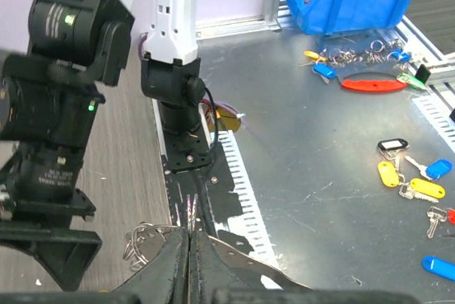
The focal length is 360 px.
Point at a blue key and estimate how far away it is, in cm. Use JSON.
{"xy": [436, 266], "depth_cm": 45.6}
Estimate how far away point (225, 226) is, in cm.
50.9
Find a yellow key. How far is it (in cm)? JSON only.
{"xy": [424, 186], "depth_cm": 52.5}
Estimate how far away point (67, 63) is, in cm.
30.5
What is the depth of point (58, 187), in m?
0.331
